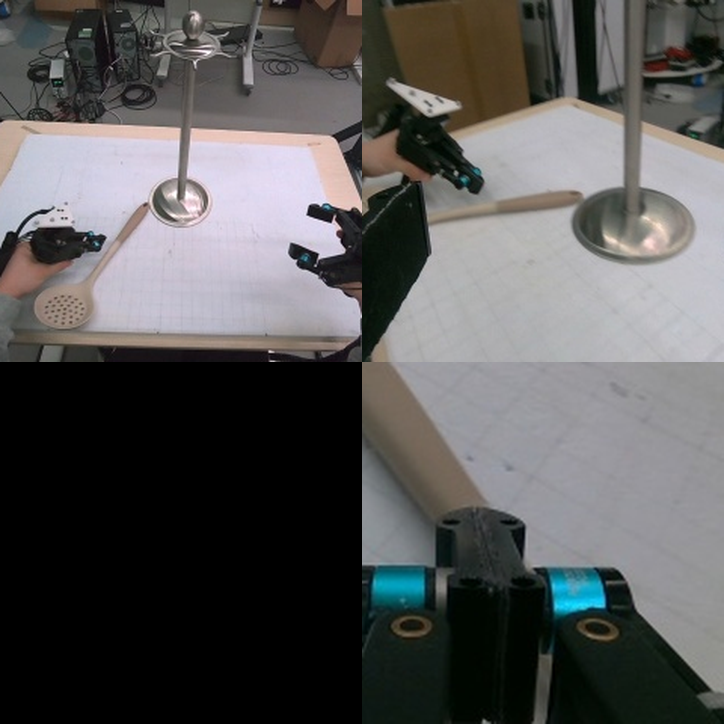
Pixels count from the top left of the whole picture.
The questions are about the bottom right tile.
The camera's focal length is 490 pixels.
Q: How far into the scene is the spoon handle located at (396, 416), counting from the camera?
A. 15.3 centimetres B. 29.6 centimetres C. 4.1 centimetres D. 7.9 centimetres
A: A
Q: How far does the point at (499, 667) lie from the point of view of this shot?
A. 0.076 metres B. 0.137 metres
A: A
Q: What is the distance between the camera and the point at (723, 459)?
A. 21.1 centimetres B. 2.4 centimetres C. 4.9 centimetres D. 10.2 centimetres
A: A
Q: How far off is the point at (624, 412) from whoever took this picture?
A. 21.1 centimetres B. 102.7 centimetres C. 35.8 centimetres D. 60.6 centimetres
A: A
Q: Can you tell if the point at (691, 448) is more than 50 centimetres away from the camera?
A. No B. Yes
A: A
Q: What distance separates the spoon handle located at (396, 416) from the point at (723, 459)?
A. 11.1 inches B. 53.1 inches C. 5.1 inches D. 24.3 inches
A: C
